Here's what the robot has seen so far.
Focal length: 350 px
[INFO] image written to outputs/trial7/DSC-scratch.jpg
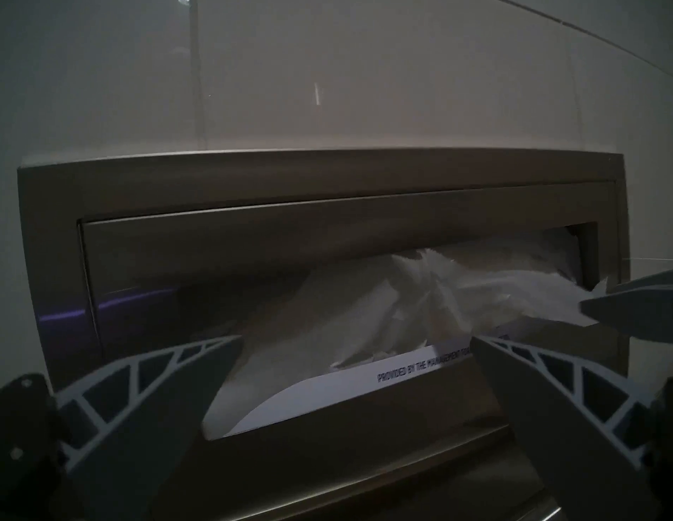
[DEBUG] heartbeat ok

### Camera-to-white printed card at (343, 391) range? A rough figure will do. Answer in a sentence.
Its depth is about 203 mm.

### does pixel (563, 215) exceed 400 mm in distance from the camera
no

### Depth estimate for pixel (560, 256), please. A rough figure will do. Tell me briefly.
Depth: 291 mm.

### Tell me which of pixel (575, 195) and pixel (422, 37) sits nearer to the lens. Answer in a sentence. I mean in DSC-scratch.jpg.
It looks like pixel (422, 37) is nearer.

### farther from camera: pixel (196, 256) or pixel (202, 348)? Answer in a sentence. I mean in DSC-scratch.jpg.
Pixel (196, 256) sits farther back.

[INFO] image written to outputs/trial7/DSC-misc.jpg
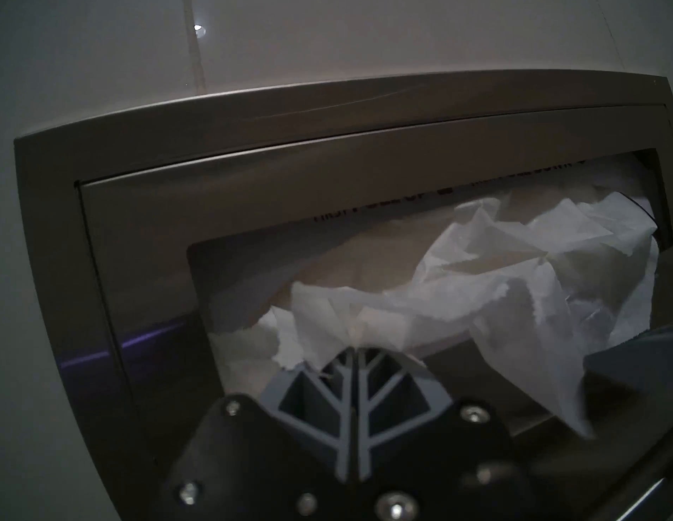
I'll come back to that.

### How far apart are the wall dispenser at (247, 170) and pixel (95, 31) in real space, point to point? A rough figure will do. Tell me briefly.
Looks like 97 mm.

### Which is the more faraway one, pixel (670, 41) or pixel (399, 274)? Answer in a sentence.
That's pixel (670, 41).

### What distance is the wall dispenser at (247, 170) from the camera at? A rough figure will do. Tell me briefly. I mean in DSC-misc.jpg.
Looks like 140 mm.

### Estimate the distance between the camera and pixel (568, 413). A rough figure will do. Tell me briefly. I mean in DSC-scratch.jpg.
Looks like 64 mm.

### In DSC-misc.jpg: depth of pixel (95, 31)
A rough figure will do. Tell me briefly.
129 mm, roughly.

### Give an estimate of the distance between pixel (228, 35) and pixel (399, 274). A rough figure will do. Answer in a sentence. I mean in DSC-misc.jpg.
I'd say 139 mm.

